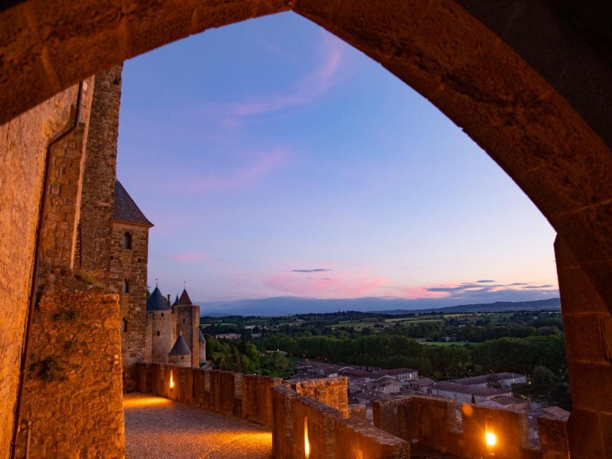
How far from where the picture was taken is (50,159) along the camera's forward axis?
6.06 metres

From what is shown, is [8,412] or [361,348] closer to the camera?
[8,412]

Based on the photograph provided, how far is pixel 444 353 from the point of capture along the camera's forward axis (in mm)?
52479

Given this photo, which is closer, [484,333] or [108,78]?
[108,78]

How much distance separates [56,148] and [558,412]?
10.1 m

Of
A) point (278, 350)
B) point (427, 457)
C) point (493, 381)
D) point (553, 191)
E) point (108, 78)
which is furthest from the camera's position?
point (278, 350)

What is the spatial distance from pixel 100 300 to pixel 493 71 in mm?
6890

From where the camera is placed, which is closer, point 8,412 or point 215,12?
point 215,12

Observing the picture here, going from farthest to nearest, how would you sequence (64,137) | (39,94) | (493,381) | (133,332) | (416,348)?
(416,348) → (493,381) → (133,332) → (64,137) → (39,94)

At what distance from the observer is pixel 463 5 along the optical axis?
142 cm

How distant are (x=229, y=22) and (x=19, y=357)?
17.6 feet

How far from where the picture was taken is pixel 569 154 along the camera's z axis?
5.36ft

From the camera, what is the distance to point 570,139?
1.58 metres

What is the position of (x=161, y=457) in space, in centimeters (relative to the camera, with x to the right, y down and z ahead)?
(-289, 457, 929)

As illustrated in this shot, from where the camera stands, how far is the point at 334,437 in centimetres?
680

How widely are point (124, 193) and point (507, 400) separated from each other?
20.5 metres

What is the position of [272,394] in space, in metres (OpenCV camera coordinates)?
(-0.75, 3.70, 10.32)

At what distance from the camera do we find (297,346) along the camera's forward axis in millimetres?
79003

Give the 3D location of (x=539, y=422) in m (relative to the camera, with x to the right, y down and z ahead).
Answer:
(3.92, 3.25, 7.64)

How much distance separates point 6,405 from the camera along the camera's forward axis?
16.3 feet

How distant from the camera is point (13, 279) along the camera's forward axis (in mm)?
4800

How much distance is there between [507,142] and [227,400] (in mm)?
13111

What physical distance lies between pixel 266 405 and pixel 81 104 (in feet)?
28.9
